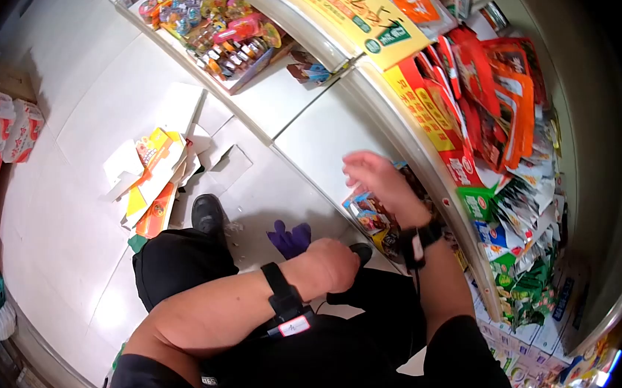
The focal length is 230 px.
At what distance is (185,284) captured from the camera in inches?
9.59

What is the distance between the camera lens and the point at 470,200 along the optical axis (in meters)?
0.290

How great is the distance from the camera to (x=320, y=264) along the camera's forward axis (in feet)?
0.942

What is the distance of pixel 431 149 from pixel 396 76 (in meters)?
0.112

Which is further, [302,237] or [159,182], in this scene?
[159,182]

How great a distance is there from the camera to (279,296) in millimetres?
242

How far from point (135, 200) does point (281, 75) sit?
615 millimetres

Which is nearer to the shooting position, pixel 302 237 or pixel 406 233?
pixel 406 233

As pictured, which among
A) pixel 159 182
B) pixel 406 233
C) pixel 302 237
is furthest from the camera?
pixel 159 182

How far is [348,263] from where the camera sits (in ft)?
1.067

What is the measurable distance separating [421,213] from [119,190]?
2.596 feet

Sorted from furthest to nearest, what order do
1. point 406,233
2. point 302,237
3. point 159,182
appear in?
point 159,182 > point 302,237 > point 406,233

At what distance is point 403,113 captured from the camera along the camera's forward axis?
26.4 centimetres

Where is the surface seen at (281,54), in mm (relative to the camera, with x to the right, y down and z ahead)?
(-79, -395, 554)

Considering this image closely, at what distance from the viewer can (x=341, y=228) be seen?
87.3 cm

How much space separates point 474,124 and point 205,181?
0.741 meters

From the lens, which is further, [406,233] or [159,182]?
[159,182]

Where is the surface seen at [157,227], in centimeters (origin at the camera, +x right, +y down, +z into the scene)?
(-49.7, 10.4, 61.4)

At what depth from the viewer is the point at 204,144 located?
27.28 inches

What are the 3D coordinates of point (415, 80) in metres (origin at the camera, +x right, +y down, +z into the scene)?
(0.117, -0.128, 0.214)

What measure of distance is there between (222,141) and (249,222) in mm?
298

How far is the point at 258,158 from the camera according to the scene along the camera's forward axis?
2.529 feet

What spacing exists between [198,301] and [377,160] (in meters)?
0.346
